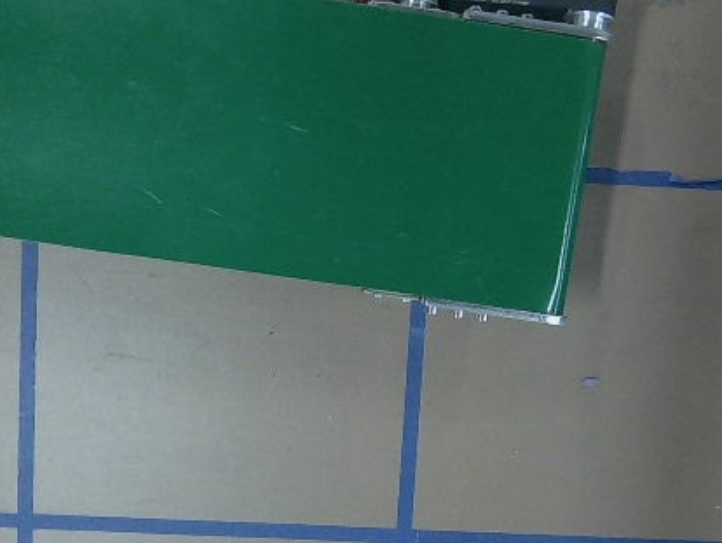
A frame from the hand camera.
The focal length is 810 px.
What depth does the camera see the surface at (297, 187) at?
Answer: 0.439 metres.
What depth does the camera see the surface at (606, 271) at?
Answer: 0.508 metres.
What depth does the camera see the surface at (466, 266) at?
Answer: 0.437 metres.
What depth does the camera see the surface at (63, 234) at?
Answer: 0.442 metres.
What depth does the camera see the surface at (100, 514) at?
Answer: 0.525 metres.
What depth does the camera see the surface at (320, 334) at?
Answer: 0.514 metres.
